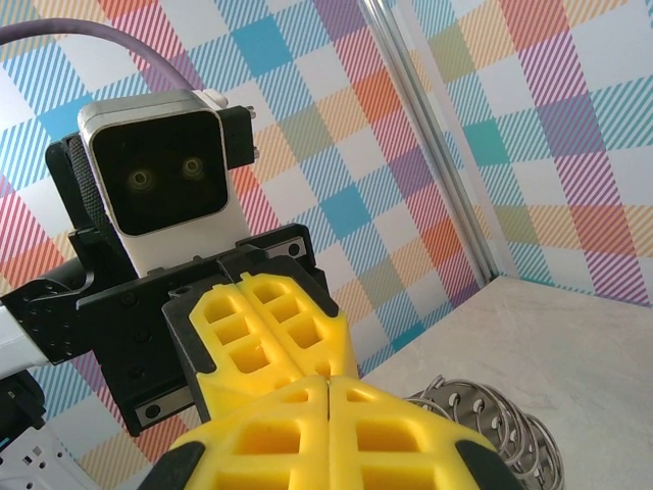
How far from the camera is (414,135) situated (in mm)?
860

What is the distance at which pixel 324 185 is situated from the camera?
0.803 metres

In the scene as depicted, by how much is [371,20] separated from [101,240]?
752 mm

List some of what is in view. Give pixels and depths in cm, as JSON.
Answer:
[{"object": "plaid wall", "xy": [531, 123], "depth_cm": 64.8}]

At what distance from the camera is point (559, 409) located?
0.528 m

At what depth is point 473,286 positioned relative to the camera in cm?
95.7

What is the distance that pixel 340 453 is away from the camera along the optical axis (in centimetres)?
6.0

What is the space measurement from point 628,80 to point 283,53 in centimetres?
54.4

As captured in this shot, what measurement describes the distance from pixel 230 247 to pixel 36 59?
0.673 m

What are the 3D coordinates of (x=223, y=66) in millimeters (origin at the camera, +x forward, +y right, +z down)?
(718, -176, -323)

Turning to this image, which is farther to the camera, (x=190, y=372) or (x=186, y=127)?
(x=186, y=127)

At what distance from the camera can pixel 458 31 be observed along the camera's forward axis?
2.213ft

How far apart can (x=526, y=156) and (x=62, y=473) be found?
78.3cm

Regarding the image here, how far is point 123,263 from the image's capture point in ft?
0.821

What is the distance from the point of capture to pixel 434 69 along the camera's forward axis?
771mm

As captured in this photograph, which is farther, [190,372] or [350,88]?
[350,88]

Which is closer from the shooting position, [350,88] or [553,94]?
[553,94]

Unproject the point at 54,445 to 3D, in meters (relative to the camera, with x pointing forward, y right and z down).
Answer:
(0.412, -0.277, 0.207)
